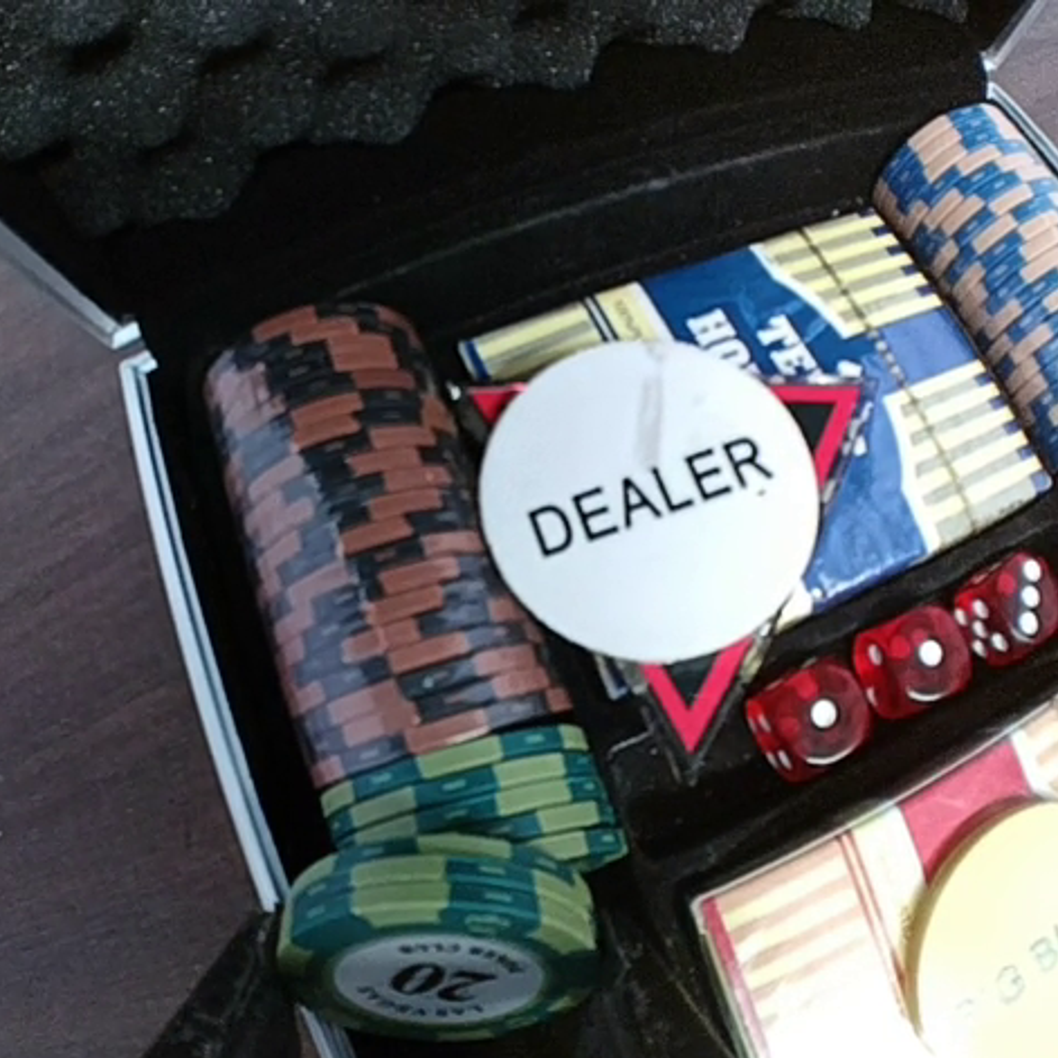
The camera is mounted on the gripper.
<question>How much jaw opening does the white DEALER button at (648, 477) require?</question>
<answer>47 mm</answer>
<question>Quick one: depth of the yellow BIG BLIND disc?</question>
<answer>82 mm</answer>
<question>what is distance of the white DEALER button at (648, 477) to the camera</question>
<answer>100 mm</answer>
